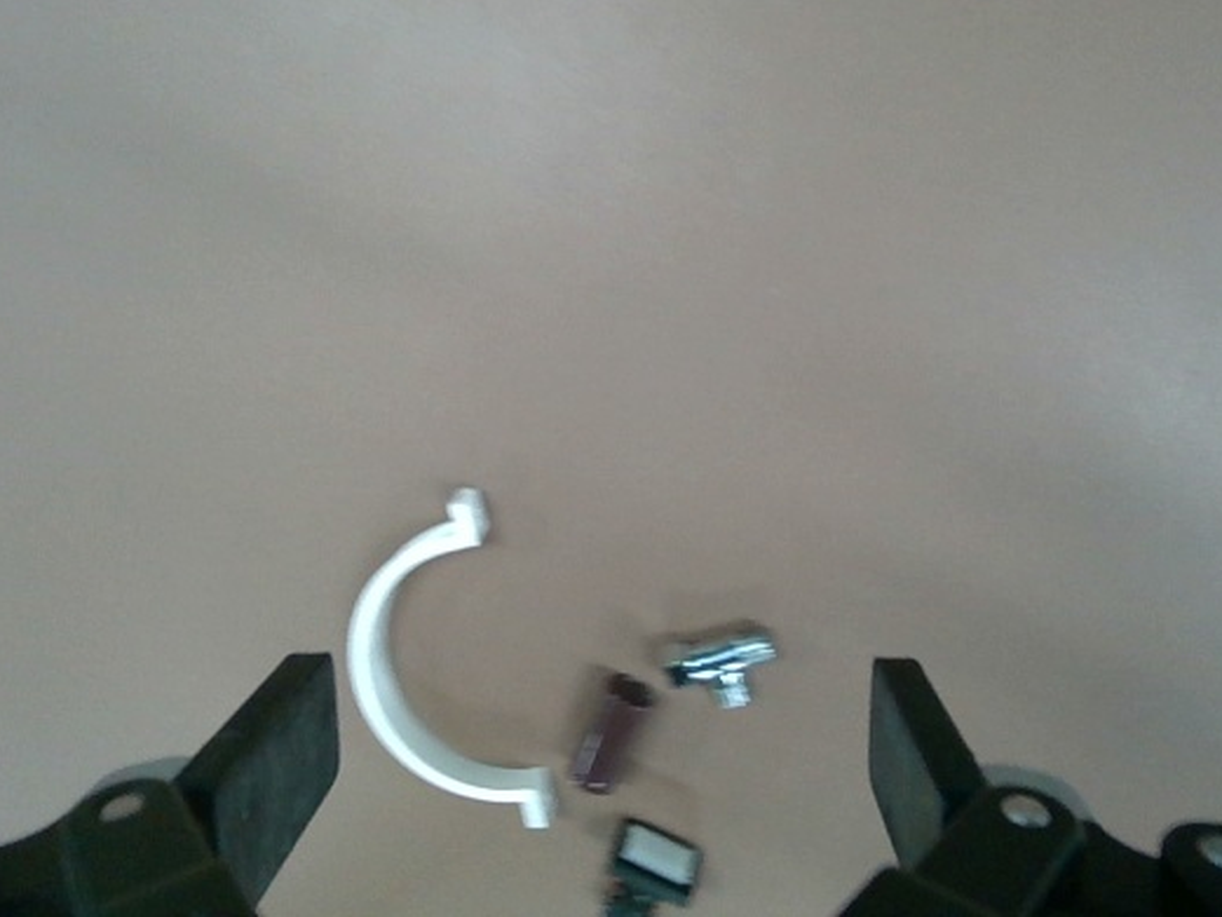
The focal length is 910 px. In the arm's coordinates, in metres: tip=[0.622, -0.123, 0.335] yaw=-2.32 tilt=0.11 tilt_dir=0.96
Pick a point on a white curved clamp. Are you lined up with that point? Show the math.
White curved clamp: at (388, 716)
Where the gripper would land: (711, 413)
Offset right in the image ≈ -0.191 m
Offset up in the image ≈ -0.178 m
Image right, in the arm's axes = (cos(yaw), sin(yaw)) = (cos(-2.32), sin(-2.32)) = (-0.681, -0.732)
Image up, in the arm's axes = (-sin(yaw), cos(yaw)) = (0.732, -0.681)
Move = offset right · image right + offset up · image up = -0.191 · (-0.681, -0.732) + (-0.178) · (0.732, -0.681) = (0.000, 0.261) m
Goal = tip + move = (0.622, -0.123) + (0.000, 0.261) = (0.622, 0.138) m
Length of the move = √(0.000² + 0.261²) = 0.261 m
Lined up (within 0.02 m)? 0.261 ≥ 0.02, so no
